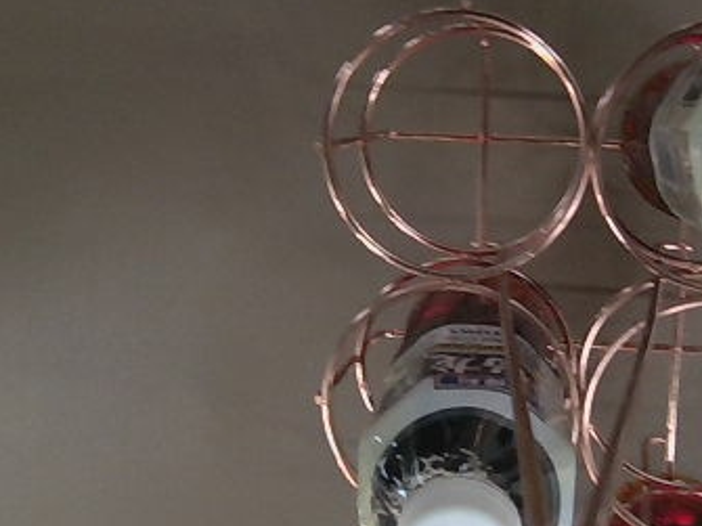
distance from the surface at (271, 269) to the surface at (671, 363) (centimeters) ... 20.0
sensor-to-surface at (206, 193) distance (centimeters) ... 49.1
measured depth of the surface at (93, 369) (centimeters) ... 52.0
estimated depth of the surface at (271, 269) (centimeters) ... 48.9
